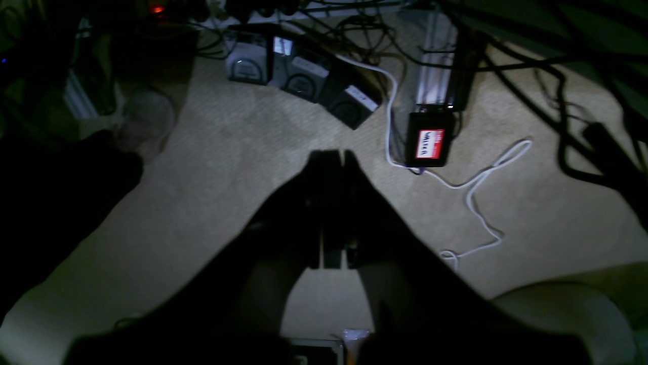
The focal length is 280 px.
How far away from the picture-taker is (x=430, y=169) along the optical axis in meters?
0.865

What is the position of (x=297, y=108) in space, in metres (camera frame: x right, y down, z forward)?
(-0.089, -0.216, 0.777)

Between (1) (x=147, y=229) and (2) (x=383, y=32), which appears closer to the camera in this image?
(2) (x=383, y=32)

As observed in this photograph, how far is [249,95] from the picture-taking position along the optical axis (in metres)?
0.763

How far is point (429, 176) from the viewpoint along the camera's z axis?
87.8 centimetres

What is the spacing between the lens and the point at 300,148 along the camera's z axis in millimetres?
853

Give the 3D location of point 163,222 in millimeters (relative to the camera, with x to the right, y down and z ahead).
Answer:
(-663, 147, 1096)

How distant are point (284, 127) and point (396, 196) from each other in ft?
1.427

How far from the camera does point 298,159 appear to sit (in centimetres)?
87.7

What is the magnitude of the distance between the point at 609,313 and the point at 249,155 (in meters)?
1.525

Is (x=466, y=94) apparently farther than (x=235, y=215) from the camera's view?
No

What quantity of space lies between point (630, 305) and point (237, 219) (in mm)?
1690

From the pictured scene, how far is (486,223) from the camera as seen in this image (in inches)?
38.25

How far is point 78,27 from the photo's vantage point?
0.630 meters

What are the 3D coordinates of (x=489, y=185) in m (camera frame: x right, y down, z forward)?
(0.510, 0.001, 0.873)

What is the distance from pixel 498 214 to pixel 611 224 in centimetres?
36.4

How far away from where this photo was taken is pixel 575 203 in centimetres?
87.2

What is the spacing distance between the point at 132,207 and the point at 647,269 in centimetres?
197.4

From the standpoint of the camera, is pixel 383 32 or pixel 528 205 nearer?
pixel 383 32

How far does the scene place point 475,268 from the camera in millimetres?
1126

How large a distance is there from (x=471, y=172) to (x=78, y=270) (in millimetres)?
1811
